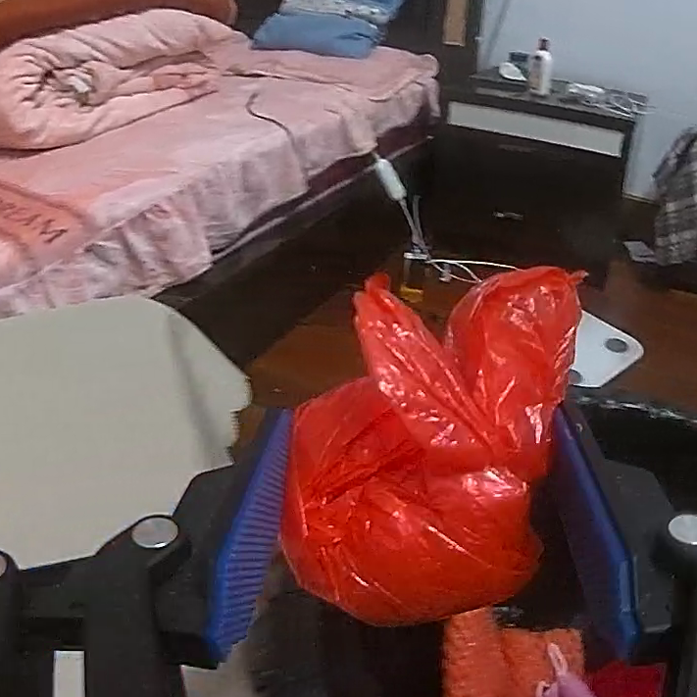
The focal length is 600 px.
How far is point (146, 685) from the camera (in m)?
0.045
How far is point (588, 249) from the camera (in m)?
1.514
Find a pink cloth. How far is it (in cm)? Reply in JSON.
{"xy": [53, 89], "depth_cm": 98.8}
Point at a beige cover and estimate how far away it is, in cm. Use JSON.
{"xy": [30, 434], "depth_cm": 32.2}
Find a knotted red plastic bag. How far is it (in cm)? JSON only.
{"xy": [412, 474], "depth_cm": 9.7}
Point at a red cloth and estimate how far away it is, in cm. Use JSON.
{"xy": [629, 691], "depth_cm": 30.0}
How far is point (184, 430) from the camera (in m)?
0.357
